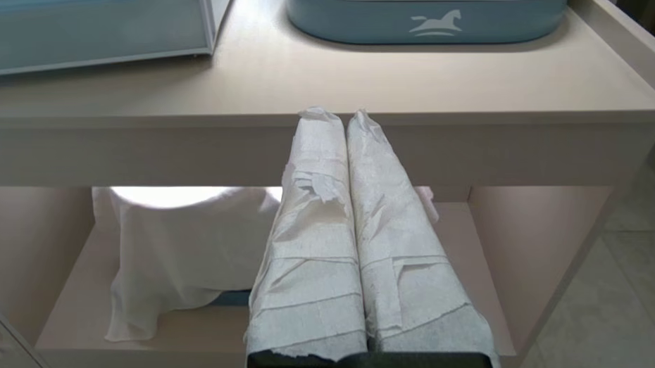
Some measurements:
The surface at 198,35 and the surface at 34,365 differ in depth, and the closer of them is the surface at 198,35.
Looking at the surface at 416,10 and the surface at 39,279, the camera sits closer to the surface at 416,10.
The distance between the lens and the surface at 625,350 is 122.6 centimeters.
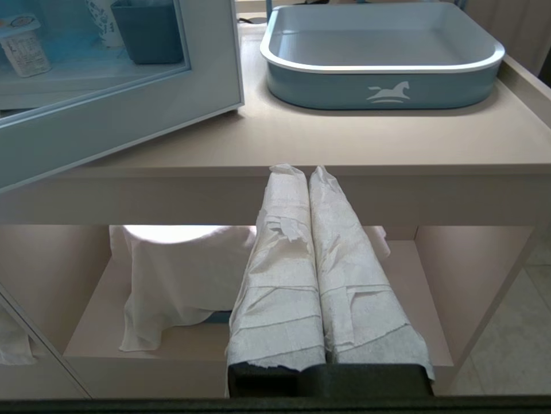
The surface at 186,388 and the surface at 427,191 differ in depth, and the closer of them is the surface at 427,191.
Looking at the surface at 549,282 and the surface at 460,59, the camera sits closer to the surface at 460,59.
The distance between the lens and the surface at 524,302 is 129.7 centimeters.
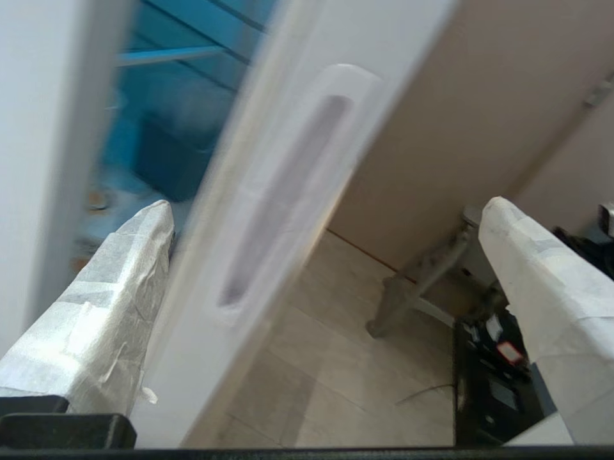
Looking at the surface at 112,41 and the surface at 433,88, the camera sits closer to the surface at 112,41.
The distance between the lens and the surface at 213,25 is 47.2 centimeters.
